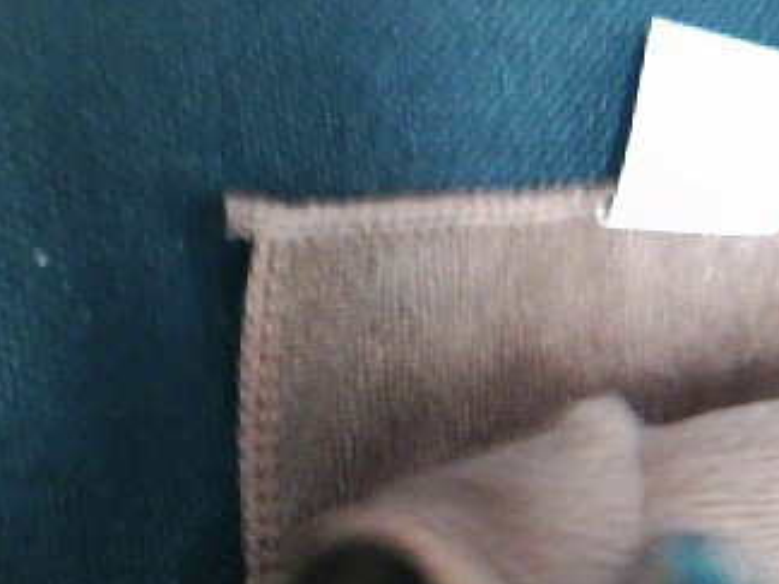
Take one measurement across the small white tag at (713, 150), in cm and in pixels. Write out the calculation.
Physical size ~ 3.2 cm
Edges: (696, 231), (738, 38)
Apparent size = sqrt((738 - 696)**2 + (231 - 38)**2) = 198 px
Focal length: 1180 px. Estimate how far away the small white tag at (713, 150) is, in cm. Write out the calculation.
Distance = focal length * physical size / apparent size = 1180 * 3.2 / 198 = 19.1 cm
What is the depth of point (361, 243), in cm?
16.6
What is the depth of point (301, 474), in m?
0.162
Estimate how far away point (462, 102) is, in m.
0.174
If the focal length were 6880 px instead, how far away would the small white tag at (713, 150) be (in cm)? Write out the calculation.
Distance = focal length * physical size / apparent size = 6880 * 3.2 / 198 = 111.2 cm
